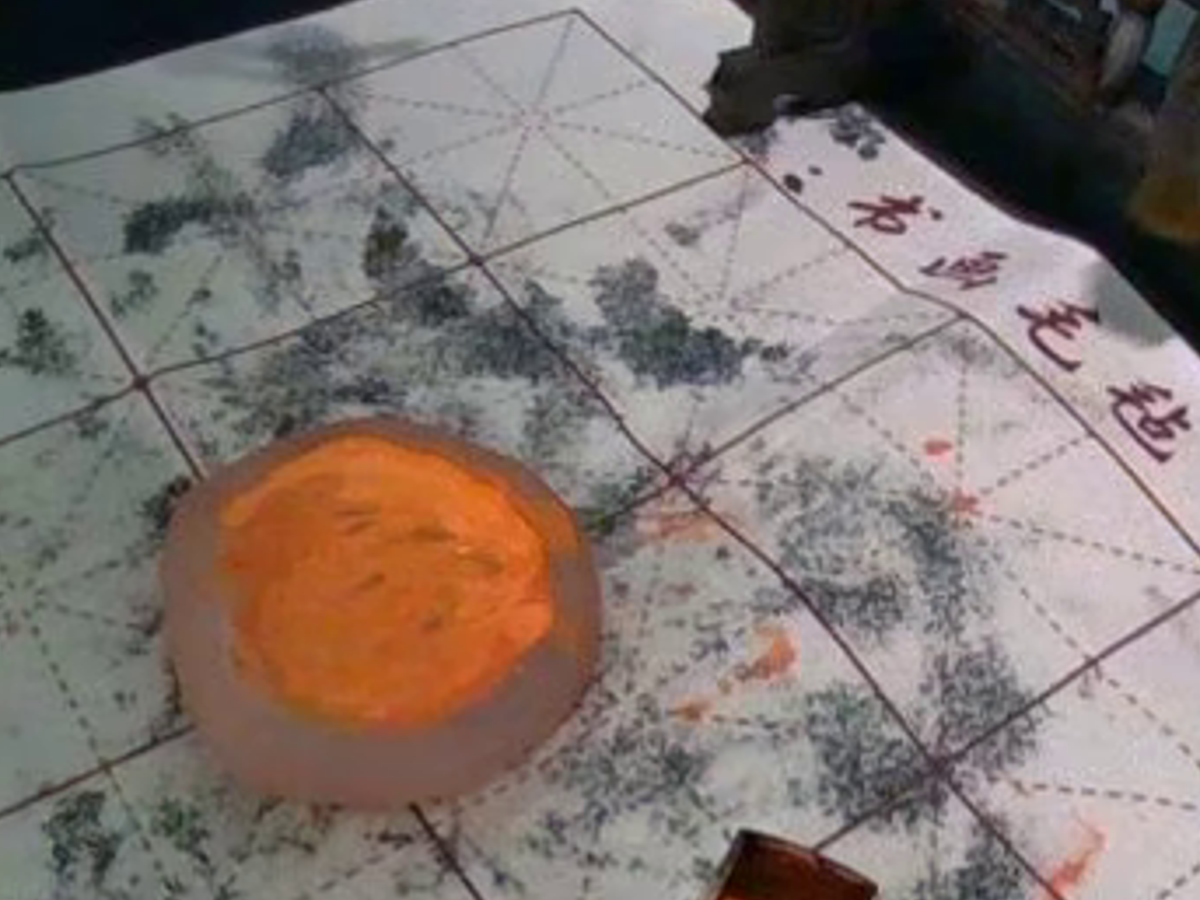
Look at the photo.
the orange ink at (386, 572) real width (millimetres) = 73
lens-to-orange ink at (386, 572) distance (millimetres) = 306
